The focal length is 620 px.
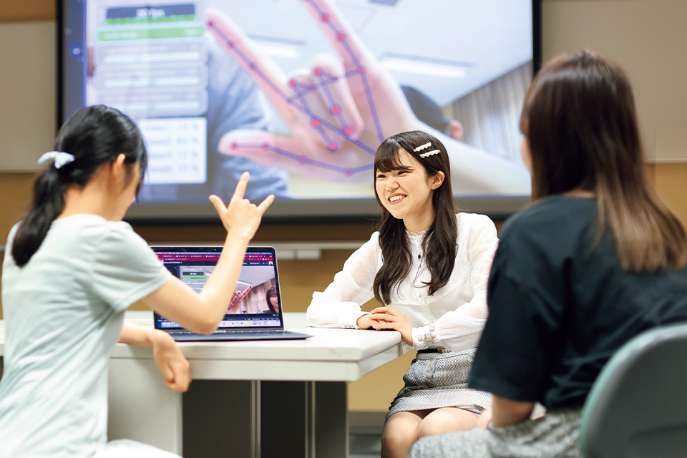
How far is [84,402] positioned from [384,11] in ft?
8.68

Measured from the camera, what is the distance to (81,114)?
1151mm

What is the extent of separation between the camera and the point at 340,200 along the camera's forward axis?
3211 mm

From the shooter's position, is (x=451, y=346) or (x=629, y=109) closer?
(x=629, y=109)

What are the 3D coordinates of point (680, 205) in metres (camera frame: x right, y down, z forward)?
(1.64, -0.12, 3.04)

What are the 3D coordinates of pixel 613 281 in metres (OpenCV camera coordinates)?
(0.37, 0.07, 0.86)

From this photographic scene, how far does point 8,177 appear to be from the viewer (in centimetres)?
354

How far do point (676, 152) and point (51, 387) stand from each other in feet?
9.73

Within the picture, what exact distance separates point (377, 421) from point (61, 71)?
252 cm

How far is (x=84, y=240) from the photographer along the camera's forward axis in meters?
1.04

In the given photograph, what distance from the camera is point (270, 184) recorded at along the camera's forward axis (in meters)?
3.26

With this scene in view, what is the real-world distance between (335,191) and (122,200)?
2.10 metres

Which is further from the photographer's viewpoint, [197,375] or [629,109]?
[197,375]

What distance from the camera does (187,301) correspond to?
44.3 inches

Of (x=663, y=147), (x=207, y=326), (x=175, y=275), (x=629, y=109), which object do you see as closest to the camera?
(x=629, y=109)

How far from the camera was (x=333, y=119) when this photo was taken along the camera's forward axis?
3238 mm

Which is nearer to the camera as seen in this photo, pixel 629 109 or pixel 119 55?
pixel 629 109

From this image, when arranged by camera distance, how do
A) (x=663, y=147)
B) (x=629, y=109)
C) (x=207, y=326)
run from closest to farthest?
(x=629, y=109) < (x=207, y=326) < (x=663, y=147)

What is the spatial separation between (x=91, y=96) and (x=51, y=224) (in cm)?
255

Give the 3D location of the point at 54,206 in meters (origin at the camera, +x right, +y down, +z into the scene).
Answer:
(-0.51, -0.04, 1.09)

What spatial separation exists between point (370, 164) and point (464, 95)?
1.92 ft

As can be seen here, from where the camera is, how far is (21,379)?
1.02 meters

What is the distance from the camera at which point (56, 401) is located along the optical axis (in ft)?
3.29
